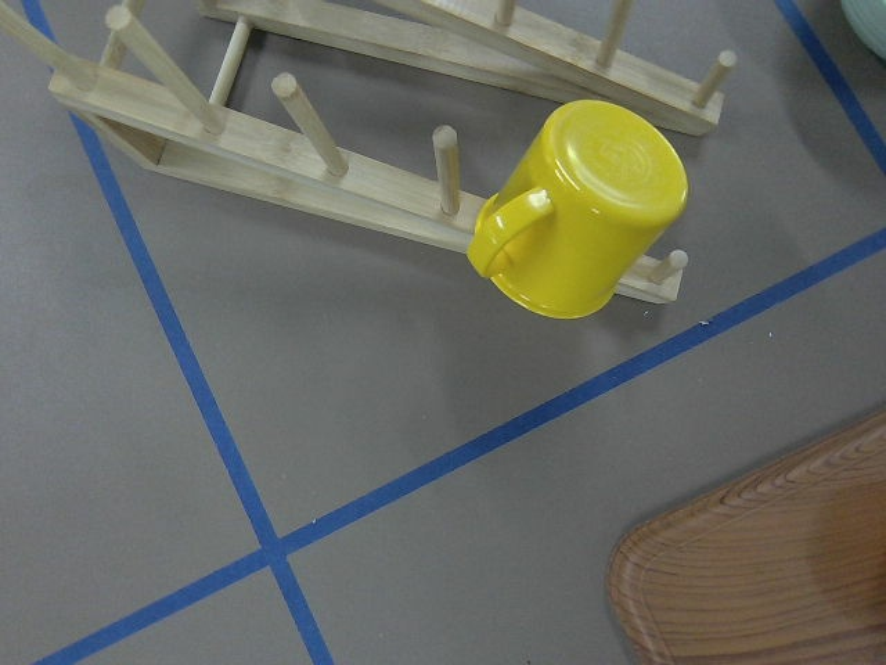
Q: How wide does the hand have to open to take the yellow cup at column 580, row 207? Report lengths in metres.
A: About 0.063 metres.
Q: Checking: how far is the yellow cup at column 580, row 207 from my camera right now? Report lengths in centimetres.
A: Roughly 24.6 centimetres from the viewpoint.
